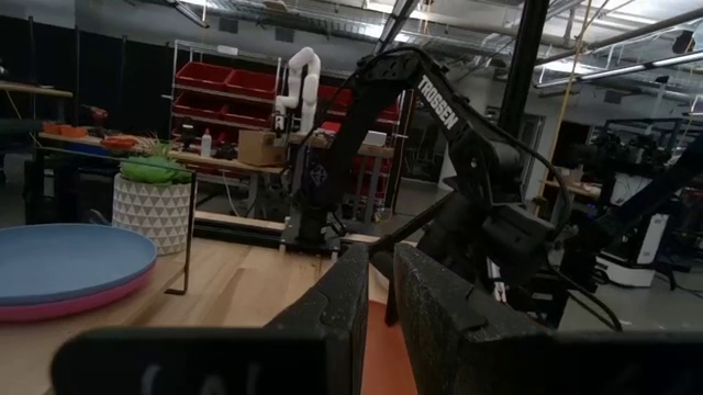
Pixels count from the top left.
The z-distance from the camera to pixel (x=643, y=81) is 4489 millimeters.
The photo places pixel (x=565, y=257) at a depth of 747 millimeters.
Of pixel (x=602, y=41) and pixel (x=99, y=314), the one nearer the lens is pixel (x=99, y=314).
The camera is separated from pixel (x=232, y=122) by 3312 millimeters.
